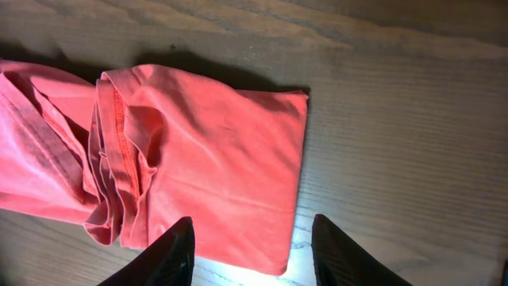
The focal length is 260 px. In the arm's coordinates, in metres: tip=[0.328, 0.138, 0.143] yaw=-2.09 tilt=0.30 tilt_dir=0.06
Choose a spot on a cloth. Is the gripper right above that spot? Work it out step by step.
Cloth: at (152, 147)
Going straight down, the gripper lands at: (278, 153)
Offset right in the picture ≈ -0.113 m
Offset up in the picture ≈ 0.004 m
Picture right, in the arm's axes = (cos(yaw), sin(yaw)) = (cos(-2.09), sin(-2.09)) = (-0.496, -0.868)
Picture up, in the arm's axes = (-sin(yaw), cos(yaw)) = (0.868, -0.496)
Move = offset right × picture right + offset up × picture up = -0.113 × (-0.496, -0.868) + 0.004 × (0.868, -0.496) = (0.060, 0.096) m
New position = tip + move = (0.328, 0.138) + (0.060, 0.096) = (0.388, 0.234) m
Distance to move = √(0.060² + 0.096²) = 0.113 m
Lined up (within 0.02 m)? 0.113 ≥ 0.02, so no
